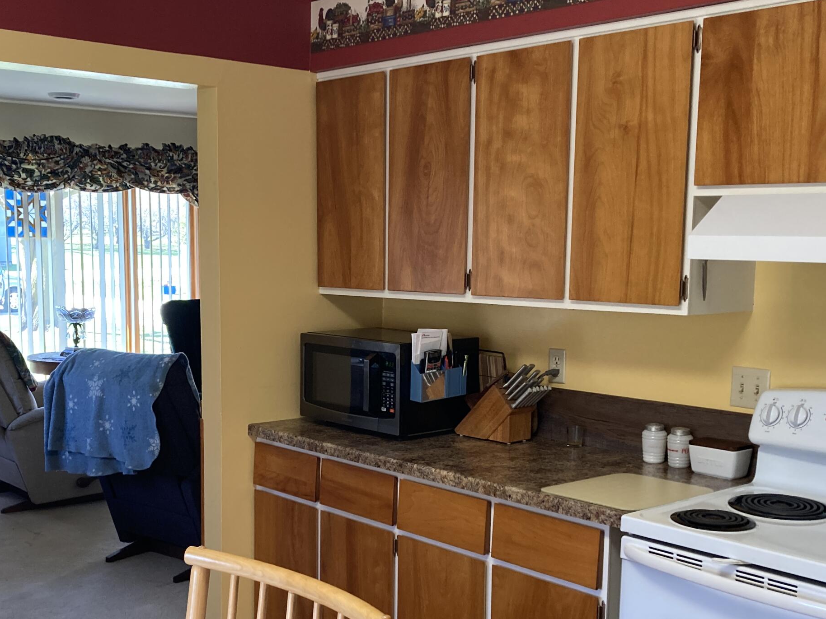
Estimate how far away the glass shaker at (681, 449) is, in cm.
318.6
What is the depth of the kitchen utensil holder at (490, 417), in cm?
363.9
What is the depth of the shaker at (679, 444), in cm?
318.6
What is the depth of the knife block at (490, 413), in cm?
363.9
